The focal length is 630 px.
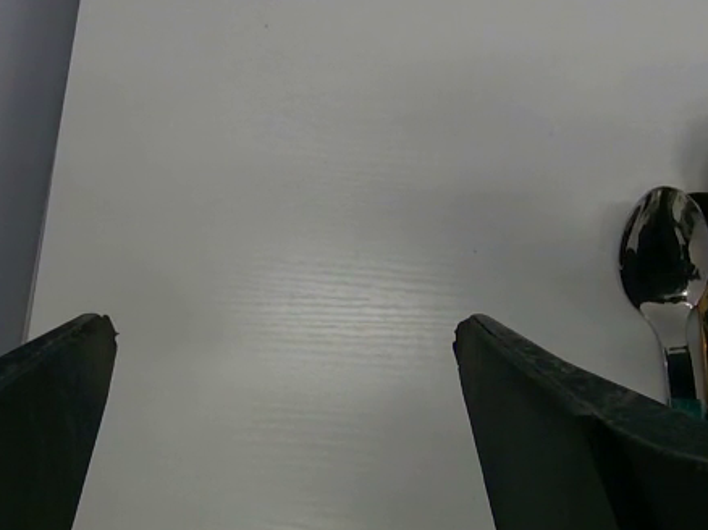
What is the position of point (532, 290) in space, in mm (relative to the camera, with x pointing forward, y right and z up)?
(318, 87, -12)

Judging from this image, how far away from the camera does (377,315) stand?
320mm

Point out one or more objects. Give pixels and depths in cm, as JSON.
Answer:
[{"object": "spoon bowls", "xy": [666, 244], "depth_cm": 29.7}]

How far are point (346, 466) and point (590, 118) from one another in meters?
0.214

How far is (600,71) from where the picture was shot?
0.334m

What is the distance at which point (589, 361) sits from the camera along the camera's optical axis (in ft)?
1.018

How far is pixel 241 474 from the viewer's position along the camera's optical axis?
310 mm

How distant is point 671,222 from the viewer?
296 mm

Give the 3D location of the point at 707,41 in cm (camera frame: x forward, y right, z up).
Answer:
(33.3, 18.0, 11.5)

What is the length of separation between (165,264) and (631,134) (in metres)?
0.248

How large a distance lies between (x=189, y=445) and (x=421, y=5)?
0.864 ft

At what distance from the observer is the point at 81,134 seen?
1.128 ft

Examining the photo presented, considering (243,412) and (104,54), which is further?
(104,54)

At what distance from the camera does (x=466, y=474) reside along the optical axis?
0.305 m

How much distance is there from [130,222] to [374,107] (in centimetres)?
14.5

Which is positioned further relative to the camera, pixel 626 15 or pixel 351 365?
pixel 626 15

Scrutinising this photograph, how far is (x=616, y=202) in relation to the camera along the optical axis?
1.058 ft

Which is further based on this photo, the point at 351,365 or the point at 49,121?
the point at 49,121
